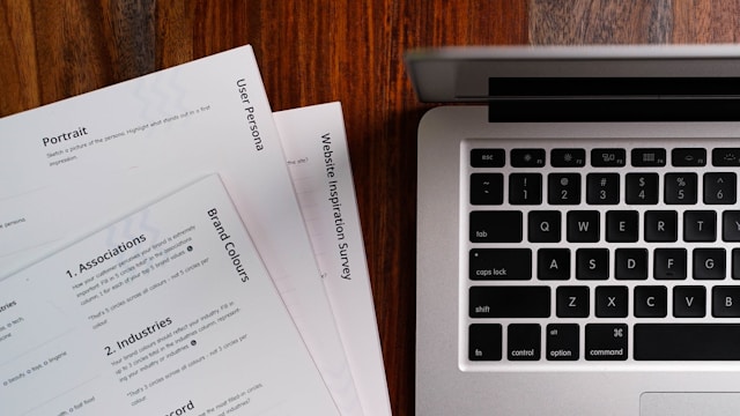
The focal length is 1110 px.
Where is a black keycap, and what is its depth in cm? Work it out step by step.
Pixel: (510, 302)
Edges: (470, 302), (549, 302)
Apparent span = 549 − 470 = 79 px
True span ≈ 4.0 cm
Depth = focal length × true span ÷ apparent span = 1110 × 4.0 ÷ 79 = 56.2 cm
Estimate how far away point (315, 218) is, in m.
0.586
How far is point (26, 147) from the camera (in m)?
0.580
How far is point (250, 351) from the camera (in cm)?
57.8
